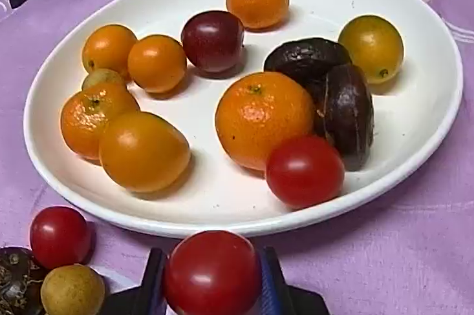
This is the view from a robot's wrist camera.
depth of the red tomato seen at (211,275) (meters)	0.105
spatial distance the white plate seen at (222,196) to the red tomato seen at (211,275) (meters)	0.078
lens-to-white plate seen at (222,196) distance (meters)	0.182
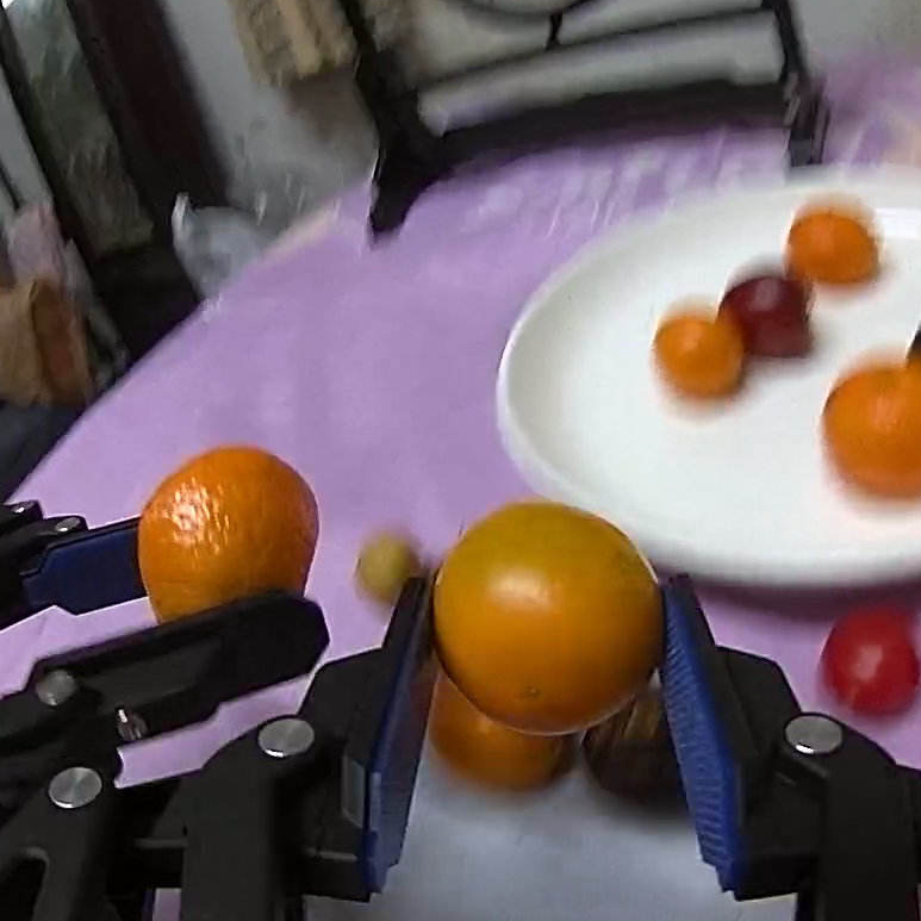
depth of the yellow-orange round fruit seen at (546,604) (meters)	0.106
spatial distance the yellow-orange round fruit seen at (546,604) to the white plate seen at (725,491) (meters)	0.156
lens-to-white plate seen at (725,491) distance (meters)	0.249
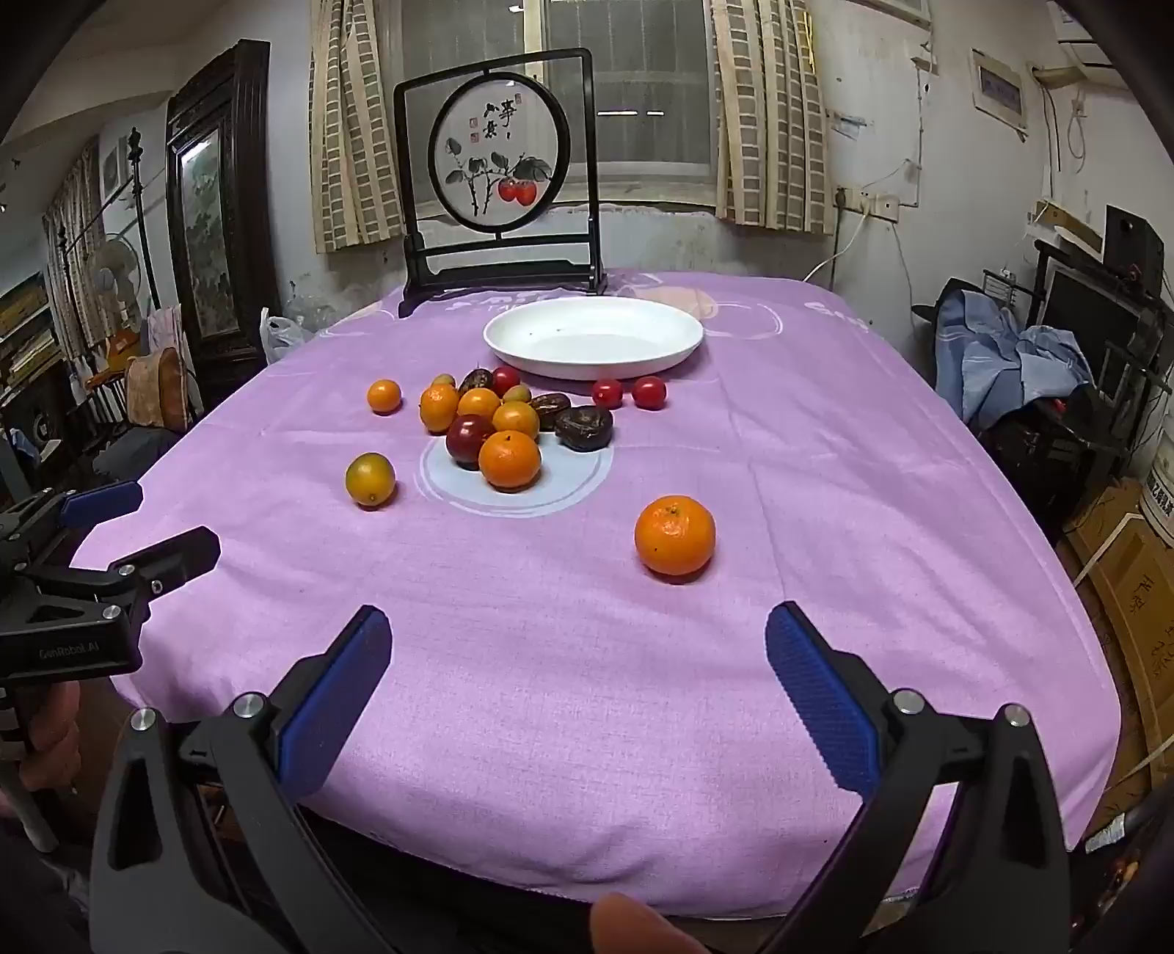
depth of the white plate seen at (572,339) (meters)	0.549
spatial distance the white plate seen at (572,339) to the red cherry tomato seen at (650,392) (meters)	0.194
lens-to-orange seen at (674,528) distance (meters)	0.235
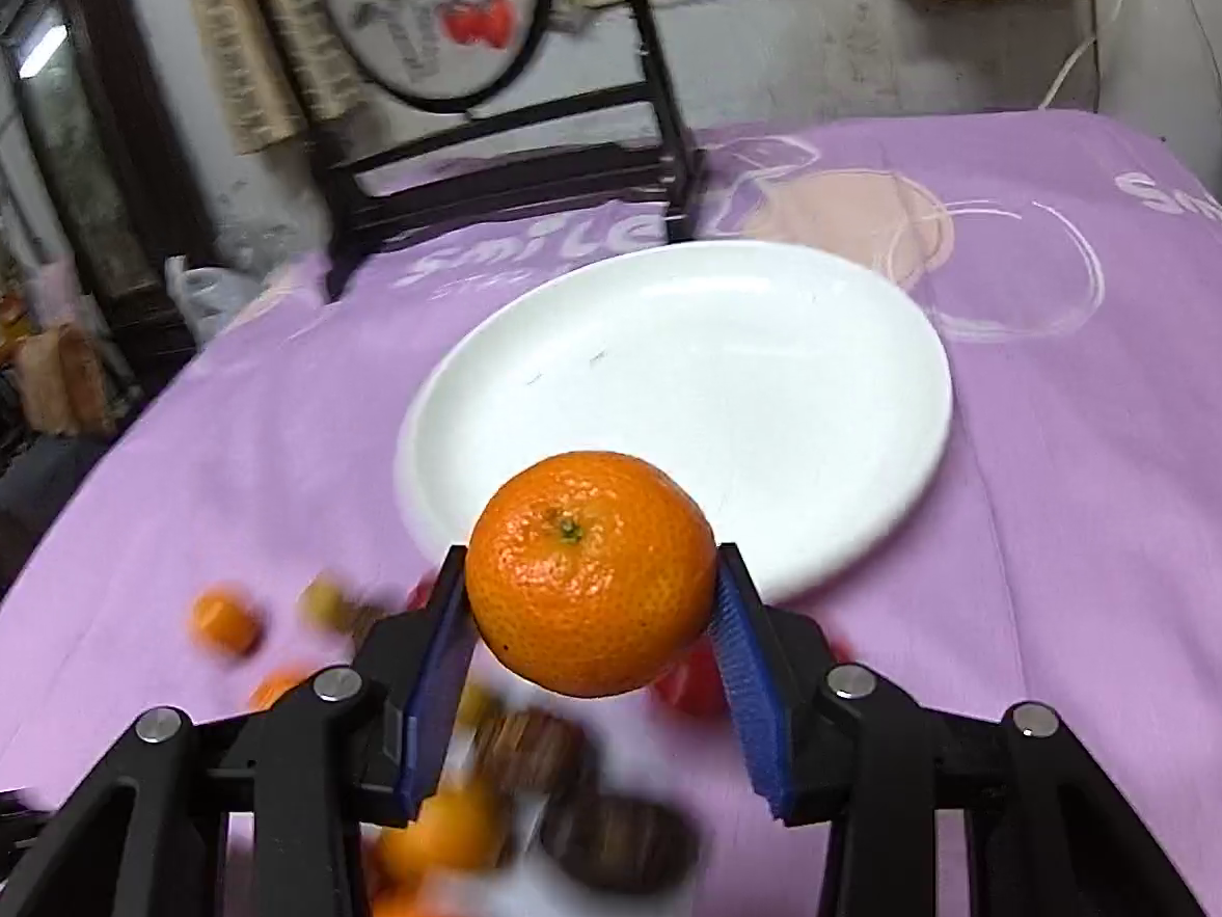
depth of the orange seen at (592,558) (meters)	0.098
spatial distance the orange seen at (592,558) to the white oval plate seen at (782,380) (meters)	0.233
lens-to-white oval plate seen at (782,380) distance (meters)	0.309
